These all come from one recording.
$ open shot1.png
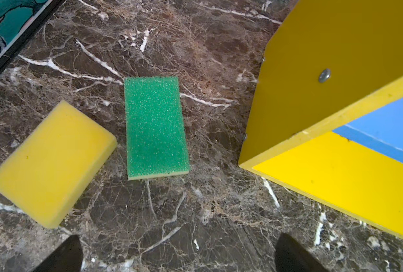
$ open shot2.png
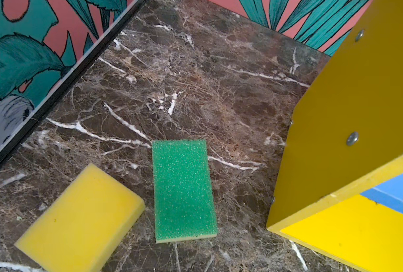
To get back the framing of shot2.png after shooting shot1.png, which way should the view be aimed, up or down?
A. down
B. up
B
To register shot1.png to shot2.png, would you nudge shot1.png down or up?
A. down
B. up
A
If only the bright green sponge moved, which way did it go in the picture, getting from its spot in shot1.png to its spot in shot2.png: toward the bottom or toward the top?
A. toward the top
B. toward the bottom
B
